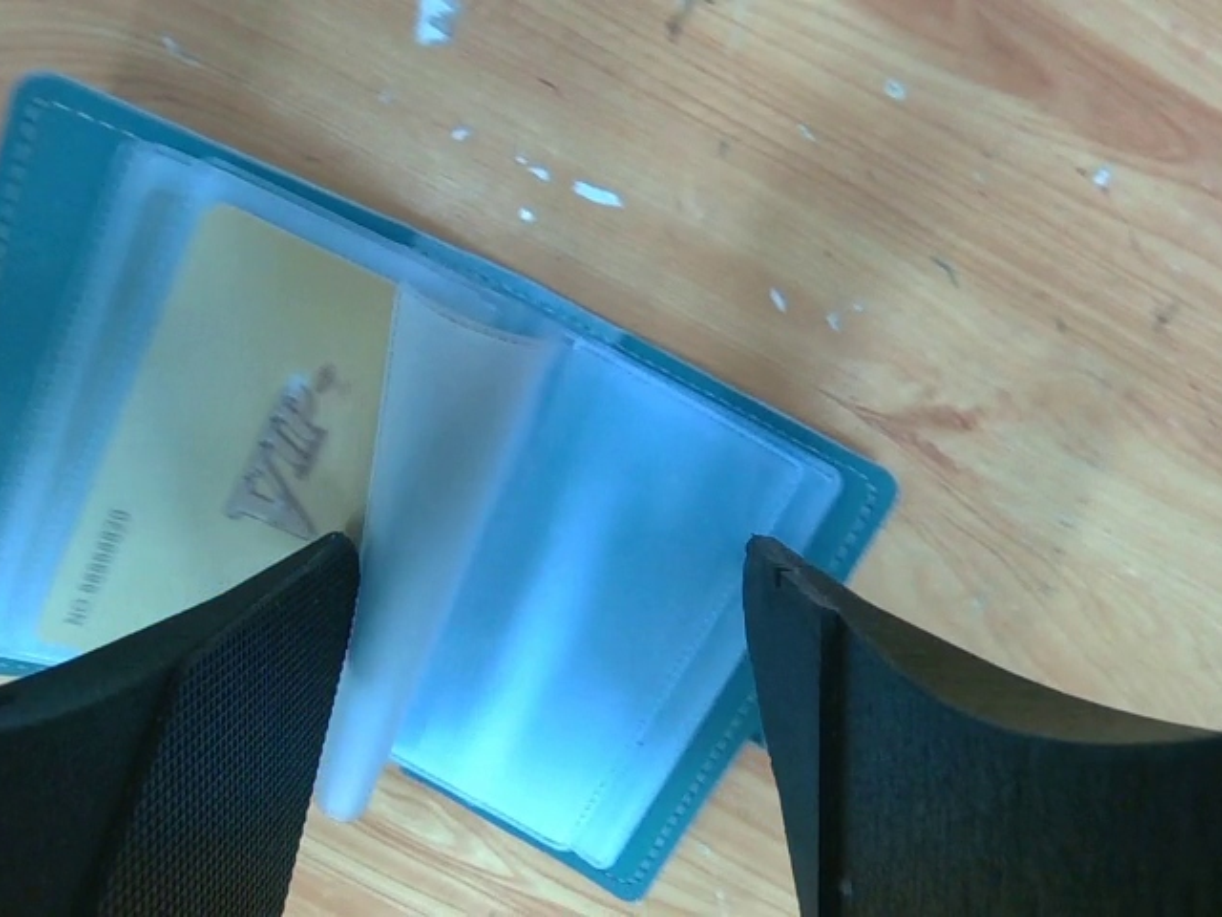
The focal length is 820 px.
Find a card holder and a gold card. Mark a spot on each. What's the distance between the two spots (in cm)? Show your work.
Card holder: pixel (266, 377), depth: about 13.5 cm
Gold card: pixel (233, 476), depth: about 13.9 cm
Difference in the image plane: about 1.8 cm
Depth difference = 13.9 - 13.5 = 0.4 cm
Straight-line distance = sqrt(difference in the image plane^2 + depth difference^2) = sqrt(1.8^2 + 0.4^2) = 1.8 cm
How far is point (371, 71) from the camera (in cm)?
14.5
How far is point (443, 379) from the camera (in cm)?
13.9
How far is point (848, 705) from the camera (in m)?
0.092
